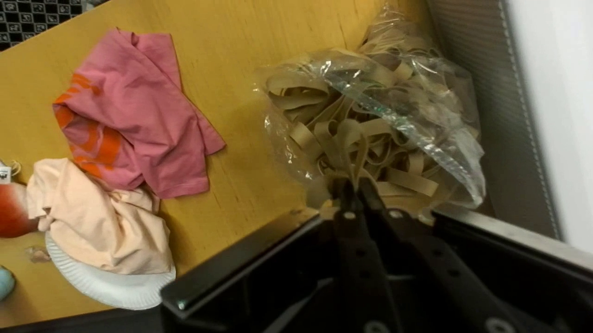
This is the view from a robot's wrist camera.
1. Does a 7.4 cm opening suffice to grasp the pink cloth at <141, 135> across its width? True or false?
false
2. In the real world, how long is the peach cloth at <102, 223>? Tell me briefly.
It's about 22.0 cm long.
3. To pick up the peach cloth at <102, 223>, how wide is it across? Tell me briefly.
Looks like 10.5 cm.
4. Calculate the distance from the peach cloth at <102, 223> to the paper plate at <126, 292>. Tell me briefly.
Looks like 21.4 cm.
